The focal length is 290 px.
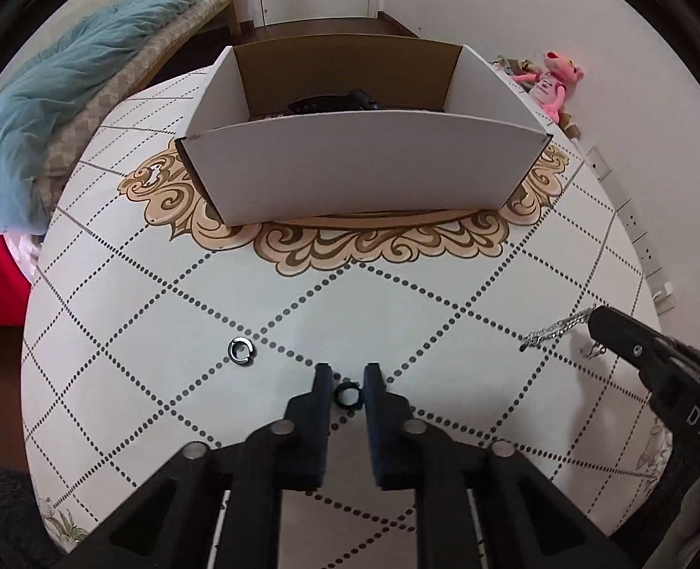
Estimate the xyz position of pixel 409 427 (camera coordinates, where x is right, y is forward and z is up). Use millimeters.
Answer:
(18, 78, -43)

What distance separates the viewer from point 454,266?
6.12 inches

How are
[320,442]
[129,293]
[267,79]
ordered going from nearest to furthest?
[320,442], [129,293], [267,79]

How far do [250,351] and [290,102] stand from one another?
19.1cm

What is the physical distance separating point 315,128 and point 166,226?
0.124 m

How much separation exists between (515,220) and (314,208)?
0.444 feet

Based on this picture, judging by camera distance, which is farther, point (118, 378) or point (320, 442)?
point (118, 378)

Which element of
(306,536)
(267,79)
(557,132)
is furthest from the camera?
(557,132)

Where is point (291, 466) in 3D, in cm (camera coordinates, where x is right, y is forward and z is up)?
(-1.6, 6.5, -4.9)

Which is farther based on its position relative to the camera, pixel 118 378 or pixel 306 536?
pixel 118 378

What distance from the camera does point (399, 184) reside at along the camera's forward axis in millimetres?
144

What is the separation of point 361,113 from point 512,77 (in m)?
0.854

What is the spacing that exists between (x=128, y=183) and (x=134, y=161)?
3.1 cm

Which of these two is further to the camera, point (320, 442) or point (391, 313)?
point (391, 313)

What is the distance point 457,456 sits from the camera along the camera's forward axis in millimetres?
64

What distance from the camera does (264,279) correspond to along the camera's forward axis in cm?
14.7

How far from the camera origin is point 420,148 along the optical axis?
0.121 m

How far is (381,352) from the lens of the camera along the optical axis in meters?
0.135

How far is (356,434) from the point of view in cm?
11.9

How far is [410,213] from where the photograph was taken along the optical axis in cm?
16.8

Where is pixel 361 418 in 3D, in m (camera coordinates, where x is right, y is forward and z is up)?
(0.005, 0.122, -0.061)

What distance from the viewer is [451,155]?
12.6cm

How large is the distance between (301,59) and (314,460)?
23.5 cm
